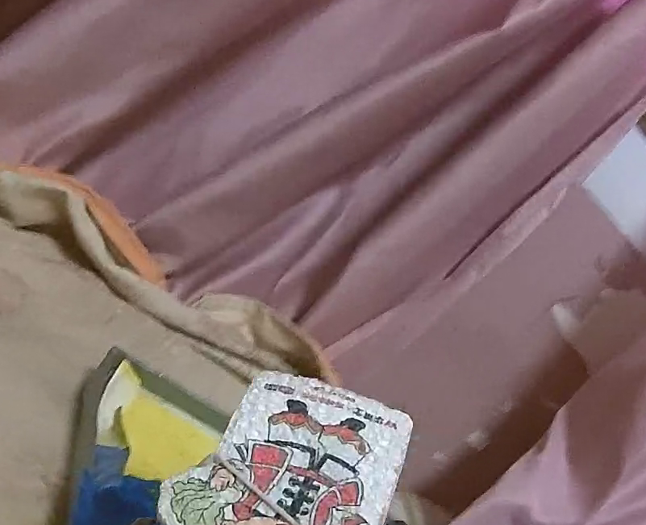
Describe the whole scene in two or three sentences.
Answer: A draped pink cloth fills the upper part of the view, with a beige cloth edged in orange at the lower left. At the bottom, a white, bumpy-looking rectangular item with a colourful cartoon-style drawing on it sits in front of a dark-edged object with yellow and blue areas.
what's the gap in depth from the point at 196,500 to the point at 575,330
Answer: 593 mm.
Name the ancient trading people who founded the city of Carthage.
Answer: Carthage was founded by the Phoenicians.
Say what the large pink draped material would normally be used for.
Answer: Covering or curtaining something
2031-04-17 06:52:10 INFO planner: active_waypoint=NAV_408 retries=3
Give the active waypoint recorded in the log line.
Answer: NAV_408
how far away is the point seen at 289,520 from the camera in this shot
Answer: 122 mm.
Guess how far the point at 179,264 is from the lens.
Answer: 520 mm.
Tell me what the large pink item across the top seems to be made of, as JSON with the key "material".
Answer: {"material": "fabric"}
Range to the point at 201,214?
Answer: 507 mm.
